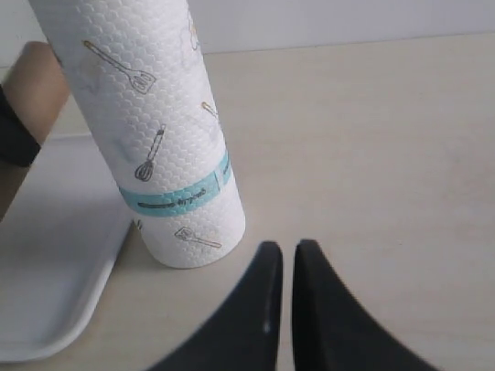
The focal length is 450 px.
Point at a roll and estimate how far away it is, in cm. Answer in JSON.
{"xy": [112, 12], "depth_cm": 22.6}
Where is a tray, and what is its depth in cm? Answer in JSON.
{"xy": [64, 227], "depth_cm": 39.4}
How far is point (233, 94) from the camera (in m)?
0.57
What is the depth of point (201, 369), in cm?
6.3
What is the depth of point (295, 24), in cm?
65.1
